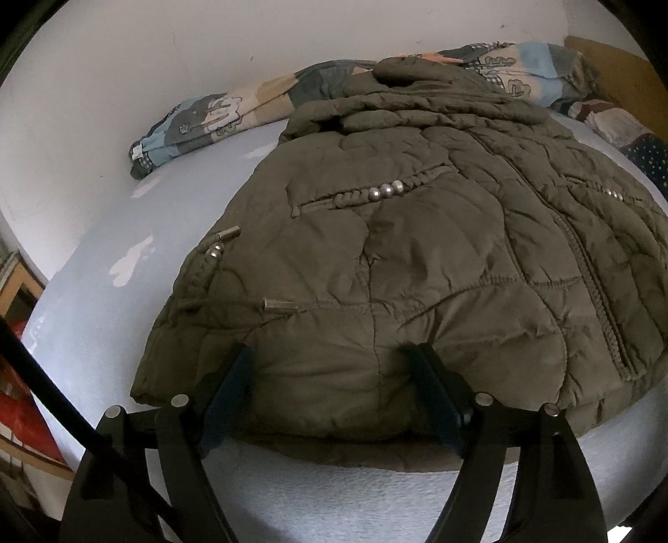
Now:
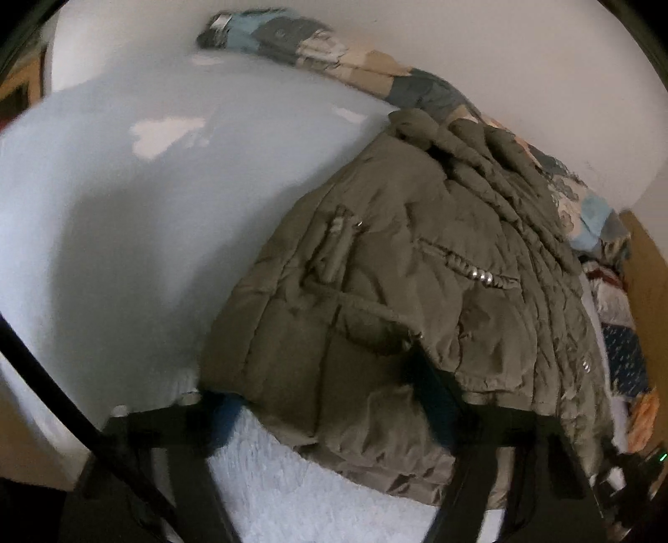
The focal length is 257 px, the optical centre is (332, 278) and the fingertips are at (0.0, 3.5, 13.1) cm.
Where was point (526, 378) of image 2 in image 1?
[495, 255]
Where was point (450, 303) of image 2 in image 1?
[331, 241]
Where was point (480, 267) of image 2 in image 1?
[381, 183]
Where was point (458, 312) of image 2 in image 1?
[360, 242]
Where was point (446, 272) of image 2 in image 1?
[331, 214]
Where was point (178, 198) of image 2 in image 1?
[149, 299]
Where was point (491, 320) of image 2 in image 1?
[397, 227]
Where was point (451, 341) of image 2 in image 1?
[350, 276]
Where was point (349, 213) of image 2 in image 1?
[219, 232]
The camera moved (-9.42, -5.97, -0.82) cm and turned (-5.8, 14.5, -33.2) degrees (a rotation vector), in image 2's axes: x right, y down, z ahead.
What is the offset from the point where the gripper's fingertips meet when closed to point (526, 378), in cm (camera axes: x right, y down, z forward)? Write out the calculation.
Match in image 1: (495, 255)
Lens distortion: too large to triangulate
Estimated depth ≈ 14.1 cm
Right of the camera ≈ 14.6 cm
Down from the camera ≈ 7.4 cm
Offset = (right, down, depth) - fingertips = (14.6, 7.4, 14.1) - (0.0, 3.5, 13.1) = (14.6, 3.9, 1.0) cm
Is that point where the fingertips would close? no
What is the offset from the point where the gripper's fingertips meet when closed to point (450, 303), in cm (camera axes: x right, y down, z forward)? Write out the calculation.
Match in image 1: (331, 241)
Lens distortion: small
Without the rotation = (331, 241) rotated by (5.8, -14.5, 33.2) degrees = (297, 201)
Shift in x = 297 - 450 = -153 px
Pixels from centre = 297 - 332 = -35 px
Depth = (focal length × move right - pixels from centre × move ahead) / shift = (257 × (-9.42) - (-35) × (-0.82)) / (-153) = (-2420.94 - 28.7) / (-153) = -2449.64 / (-153) = 16.0 cm
Right of the camera ≈ 8.0 cm
Down from the camera ≈ 1.7 cm
Offset = (right, down, depth) - fingertips = (8.0, 1.7, 16.0) - (0.0, 3.5, 13.1) = (8.0, -1.8, 2.9) cm
Is that point where the fingertips would close? no
